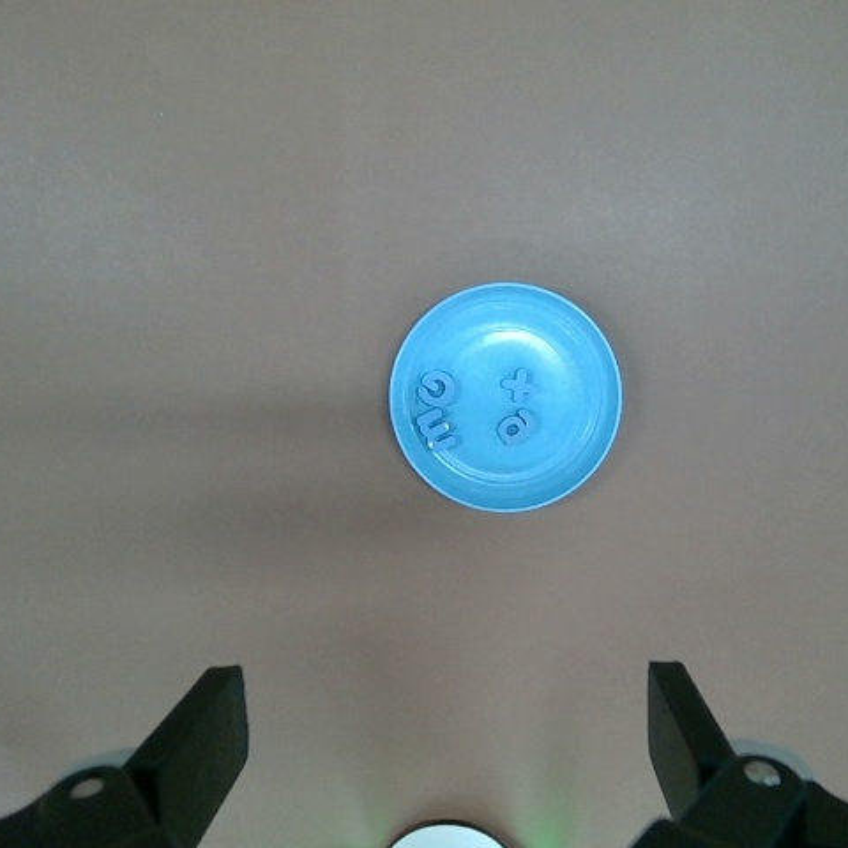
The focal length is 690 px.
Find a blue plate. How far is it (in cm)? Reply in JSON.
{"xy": [506, 384], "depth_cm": 60.0}
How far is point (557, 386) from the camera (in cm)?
60.0
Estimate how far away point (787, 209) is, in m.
0.57
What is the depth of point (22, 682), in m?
0.67
